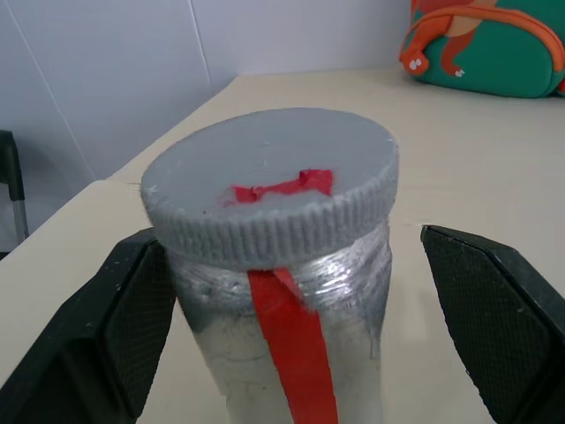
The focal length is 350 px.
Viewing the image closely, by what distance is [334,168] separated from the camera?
6.4cm

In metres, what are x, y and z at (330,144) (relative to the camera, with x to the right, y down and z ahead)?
(0.010, -0.014, 0.072)

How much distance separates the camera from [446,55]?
409 millimetres

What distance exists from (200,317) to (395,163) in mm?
49

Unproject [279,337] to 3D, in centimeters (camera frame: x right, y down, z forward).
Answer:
(0.0, 2.3, 6.4)

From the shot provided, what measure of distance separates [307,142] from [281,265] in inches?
1.14

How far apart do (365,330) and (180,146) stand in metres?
0.059

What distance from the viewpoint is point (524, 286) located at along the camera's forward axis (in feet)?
0.209

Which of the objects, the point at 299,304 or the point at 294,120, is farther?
the point at 294,120

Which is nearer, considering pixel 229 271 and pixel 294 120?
pixel 229 271

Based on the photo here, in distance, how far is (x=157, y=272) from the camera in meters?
0.076

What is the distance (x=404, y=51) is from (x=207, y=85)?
38.4cm

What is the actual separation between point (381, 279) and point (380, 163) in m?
0.028

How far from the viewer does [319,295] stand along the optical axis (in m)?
0.062

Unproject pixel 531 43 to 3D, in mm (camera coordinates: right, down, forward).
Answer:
(249, -169, 343)

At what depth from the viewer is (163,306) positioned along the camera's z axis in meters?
0.079

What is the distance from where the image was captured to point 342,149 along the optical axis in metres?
0.069

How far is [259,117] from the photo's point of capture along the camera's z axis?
91 millimetres

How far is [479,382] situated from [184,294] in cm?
6.5

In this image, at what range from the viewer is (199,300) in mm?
67
